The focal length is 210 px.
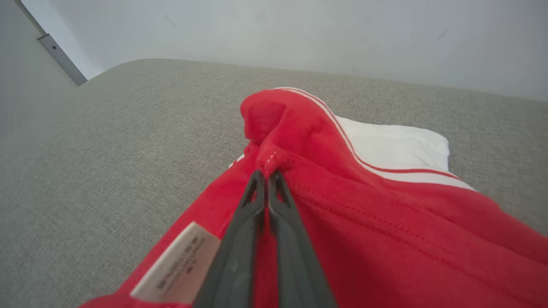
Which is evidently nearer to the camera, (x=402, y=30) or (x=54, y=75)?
(x=402, y=30)

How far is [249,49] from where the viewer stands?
0.386m

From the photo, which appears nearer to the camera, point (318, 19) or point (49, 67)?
point (318, 19)

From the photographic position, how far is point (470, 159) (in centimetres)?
16.1

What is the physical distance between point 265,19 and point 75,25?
54.4cm

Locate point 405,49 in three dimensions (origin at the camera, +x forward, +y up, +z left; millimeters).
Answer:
(296, 149, -190)

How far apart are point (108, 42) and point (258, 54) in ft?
1.387

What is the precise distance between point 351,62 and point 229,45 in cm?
22.6

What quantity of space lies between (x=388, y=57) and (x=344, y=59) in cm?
6.5

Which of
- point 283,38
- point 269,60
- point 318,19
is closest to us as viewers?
point 318,19

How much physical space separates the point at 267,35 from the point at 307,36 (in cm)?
7.0

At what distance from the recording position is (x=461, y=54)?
27.4 cm

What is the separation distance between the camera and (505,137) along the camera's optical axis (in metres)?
0.185

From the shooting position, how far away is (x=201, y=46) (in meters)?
0.420

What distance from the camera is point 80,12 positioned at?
477 mm

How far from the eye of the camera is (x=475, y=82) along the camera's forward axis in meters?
0.288

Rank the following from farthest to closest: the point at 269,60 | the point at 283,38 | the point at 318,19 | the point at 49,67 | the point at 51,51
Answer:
the point at 49,67, the point at 51,51, the point at 269,60, the point at 283,38, the point at 318,19

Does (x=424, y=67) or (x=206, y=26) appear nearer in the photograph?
(x=424, y=67)

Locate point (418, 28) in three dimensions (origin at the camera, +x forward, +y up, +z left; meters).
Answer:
(0.273, 0.168, -0.196)

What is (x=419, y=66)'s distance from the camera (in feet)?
0.997

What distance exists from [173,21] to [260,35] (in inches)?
7.50

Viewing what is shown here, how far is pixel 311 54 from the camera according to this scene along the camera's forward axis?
1.152ft

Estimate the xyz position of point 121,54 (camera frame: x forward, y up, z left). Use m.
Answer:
(0.523, 0.253, 0.391)
